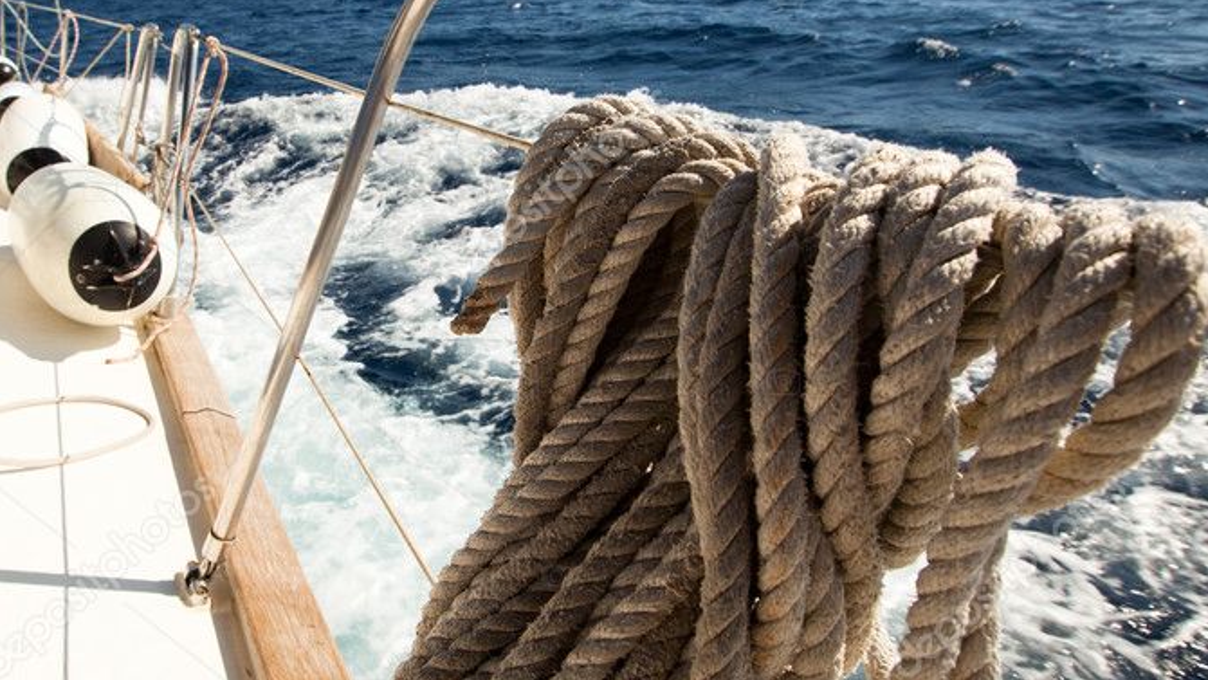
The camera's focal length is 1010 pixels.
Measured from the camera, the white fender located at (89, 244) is 145.4 cm away.
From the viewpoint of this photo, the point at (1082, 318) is 39.3 cm away.
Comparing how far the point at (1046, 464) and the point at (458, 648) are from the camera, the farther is the point at (458, 648).
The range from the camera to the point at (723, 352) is 45.6 cm.
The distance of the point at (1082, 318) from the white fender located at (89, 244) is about 131.4 cm.
